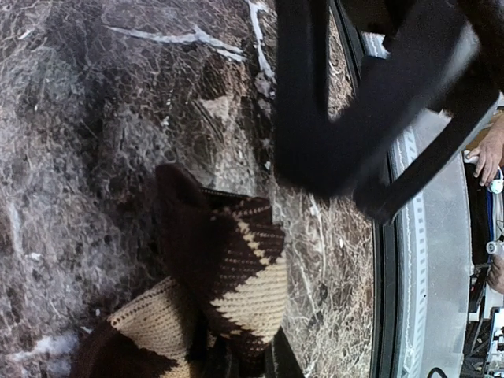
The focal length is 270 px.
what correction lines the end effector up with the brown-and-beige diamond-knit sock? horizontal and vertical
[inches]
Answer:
left by 0.3 inches, then up by 1.9 inches
